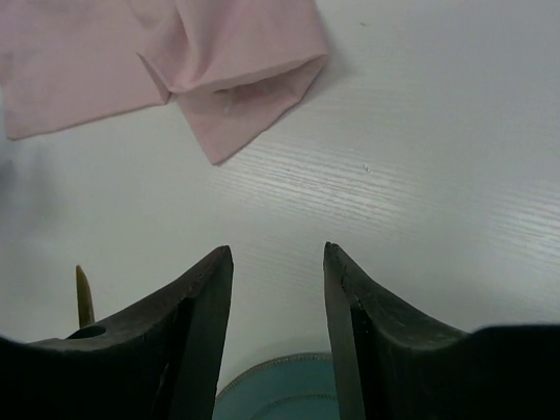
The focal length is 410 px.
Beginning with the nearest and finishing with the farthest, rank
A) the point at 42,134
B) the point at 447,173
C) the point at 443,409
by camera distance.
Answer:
1. the point at 443,409
2. the point at 447,173
3. the point at 42,134

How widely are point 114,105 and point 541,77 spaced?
1.105 ft

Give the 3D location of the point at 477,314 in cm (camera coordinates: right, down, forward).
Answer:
(11.5, 6.1, 23.6)

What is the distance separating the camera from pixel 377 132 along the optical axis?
0.269 m

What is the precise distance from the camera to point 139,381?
60mm

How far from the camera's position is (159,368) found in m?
0.068

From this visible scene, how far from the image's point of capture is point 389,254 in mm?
261

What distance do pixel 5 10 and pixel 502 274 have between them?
571 millimetres

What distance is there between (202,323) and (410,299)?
0.187 m

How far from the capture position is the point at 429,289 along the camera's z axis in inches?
9.80

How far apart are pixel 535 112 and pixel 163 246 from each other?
0.282m

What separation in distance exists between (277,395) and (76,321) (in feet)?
0.708

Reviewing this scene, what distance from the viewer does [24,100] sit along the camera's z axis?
1.445 ft

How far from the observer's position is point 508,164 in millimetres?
235

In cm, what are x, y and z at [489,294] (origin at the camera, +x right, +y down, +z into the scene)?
(12.2, 4.9, 23.4)

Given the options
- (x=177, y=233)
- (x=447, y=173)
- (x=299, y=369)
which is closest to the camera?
(x=447, y=173)

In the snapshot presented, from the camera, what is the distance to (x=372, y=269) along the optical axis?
265 mm

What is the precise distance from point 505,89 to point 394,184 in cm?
8.6

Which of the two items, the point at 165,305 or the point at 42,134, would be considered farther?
the point at 42,134

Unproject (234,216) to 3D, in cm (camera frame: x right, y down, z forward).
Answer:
(-3.4, 0.5, 31.4)

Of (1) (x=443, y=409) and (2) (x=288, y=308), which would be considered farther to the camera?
(2) (x=288, y=308)

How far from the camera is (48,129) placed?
0.416m
